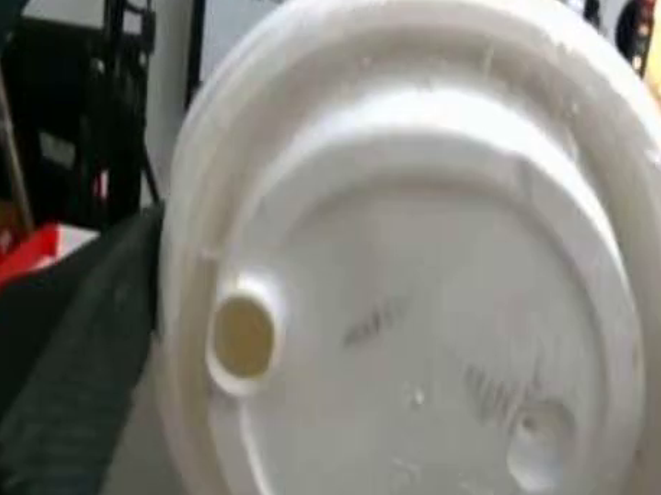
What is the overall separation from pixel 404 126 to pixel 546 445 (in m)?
0.047

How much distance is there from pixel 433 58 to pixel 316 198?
1.04 inches

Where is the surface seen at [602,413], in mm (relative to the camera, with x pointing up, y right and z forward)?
(-21, 45, 114)

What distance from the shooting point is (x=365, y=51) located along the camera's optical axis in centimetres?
11.3

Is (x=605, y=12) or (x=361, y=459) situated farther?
(x=605, y=12)

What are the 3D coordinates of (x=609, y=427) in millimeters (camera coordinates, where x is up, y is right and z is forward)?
(-22, 46, 114)

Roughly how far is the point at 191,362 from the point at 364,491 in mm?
33

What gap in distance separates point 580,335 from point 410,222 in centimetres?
3.1

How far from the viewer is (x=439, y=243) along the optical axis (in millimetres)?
110

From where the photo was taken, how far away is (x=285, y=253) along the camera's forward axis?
11.3 centimetres

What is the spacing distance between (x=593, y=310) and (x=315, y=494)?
5.1 cm

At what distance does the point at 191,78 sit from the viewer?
7.355 feet

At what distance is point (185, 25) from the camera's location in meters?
2.299

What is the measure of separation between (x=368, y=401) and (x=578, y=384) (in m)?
0.034

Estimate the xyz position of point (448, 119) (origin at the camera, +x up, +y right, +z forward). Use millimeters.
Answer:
(15, 18, 106)

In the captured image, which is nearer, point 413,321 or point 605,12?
point 413,321

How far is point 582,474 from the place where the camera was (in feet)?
0.381

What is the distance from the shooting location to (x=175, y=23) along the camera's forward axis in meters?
2.299

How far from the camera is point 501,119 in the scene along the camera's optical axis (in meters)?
0.108

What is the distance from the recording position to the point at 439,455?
0.118 m
